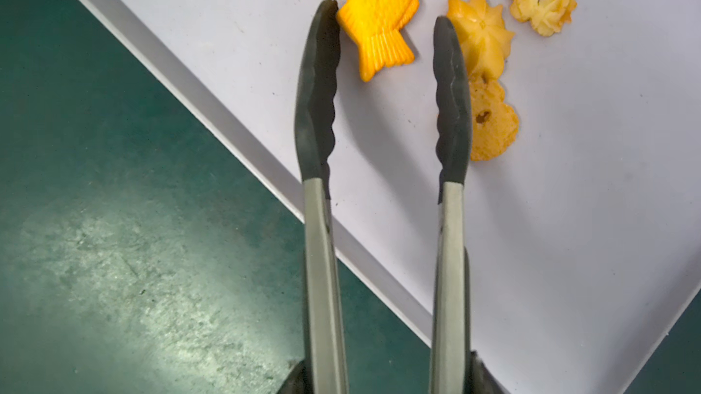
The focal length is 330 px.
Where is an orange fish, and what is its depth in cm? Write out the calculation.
Position in the image: (381, 5)
Edge pixels: (346, 2), (417, 8)
Span in the image = √((417 - 346)² + (8 - 2)²) = 71 px
True span ≈ 3.4 cm
Distance = focal length × true span / span in the image = 330 × 3.4 / 71 = 15.8 cm
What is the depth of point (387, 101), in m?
0.172
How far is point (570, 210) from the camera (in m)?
0.194
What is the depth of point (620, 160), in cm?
19.9
